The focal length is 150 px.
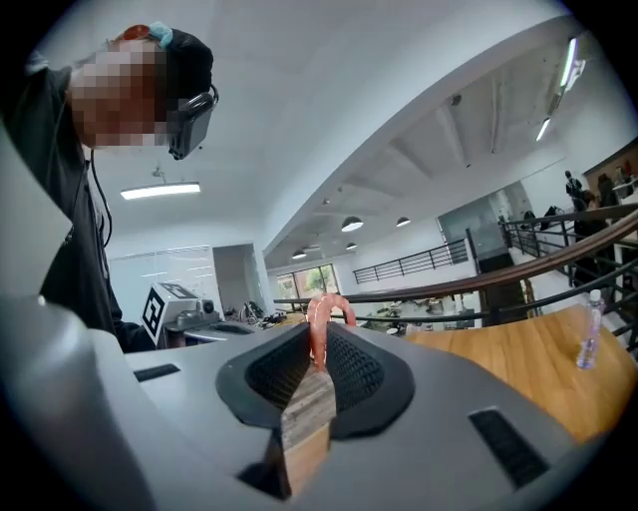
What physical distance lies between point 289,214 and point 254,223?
4.685 feet

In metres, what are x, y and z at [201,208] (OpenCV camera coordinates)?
(-2.273, -0.904, 2.460)

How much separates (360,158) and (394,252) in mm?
5349

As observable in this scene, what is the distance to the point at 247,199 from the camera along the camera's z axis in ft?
9.77

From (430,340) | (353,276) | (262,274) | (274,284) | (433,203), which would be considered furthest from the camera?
(353,276)

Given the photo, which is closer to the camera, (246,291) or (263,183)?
(263,183)

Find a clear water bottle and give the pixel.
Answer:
(591,333)

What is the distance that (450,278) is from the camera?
4.06 meters

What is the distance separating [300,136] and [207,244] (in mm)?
2335

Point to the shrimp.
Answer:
(324, 320)

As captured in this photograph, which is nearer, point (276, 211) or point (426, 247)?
point (276, 211)

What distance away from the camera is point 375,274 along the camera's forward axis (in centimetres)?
649.4

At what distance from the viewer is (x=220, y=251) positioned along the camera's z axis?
2.68m

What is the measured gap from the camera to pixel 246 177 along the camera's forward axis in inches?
100.52

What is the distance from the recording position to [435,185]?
3.94m

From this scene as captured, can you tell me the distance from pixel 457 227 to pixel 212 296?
22.014 ft

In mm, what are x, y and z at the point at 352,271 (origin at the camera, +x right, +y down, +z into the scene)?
(1741, 903, 7714)

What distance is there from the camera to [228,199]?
2.80 m

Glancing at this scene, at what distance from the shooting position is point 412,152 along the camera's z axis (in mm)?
2886
